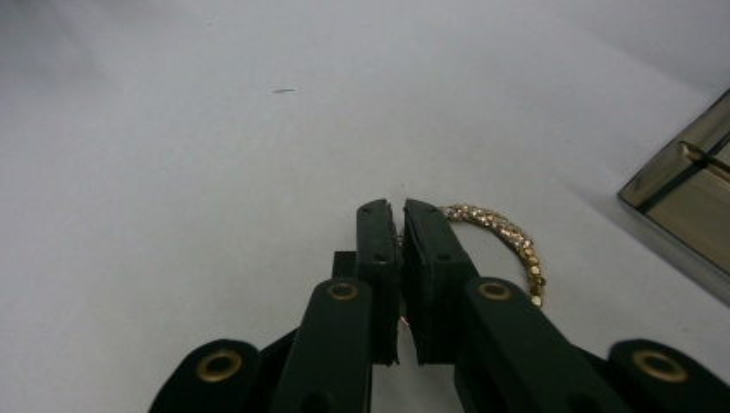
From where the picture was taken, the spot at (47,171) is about 14.5 cm away.
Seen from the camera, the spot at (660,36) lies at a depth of 13.5 cm.
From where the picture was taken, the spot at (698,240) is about 9.9 cm away.
